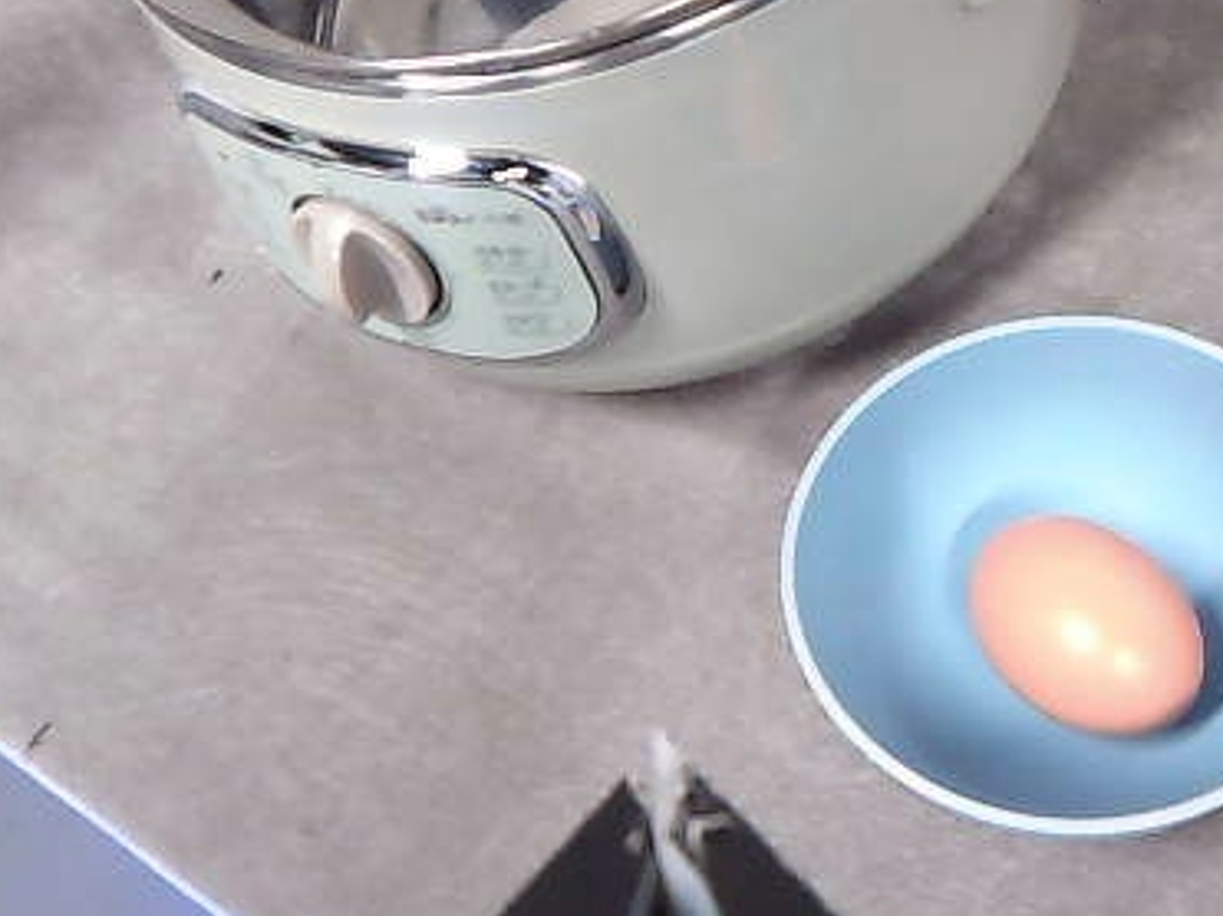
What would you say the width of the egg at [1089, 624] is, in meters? 0.06m
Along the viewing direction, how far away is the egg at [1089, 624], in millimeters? 324mm
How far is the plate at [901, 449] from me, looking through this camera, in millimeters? 352mm
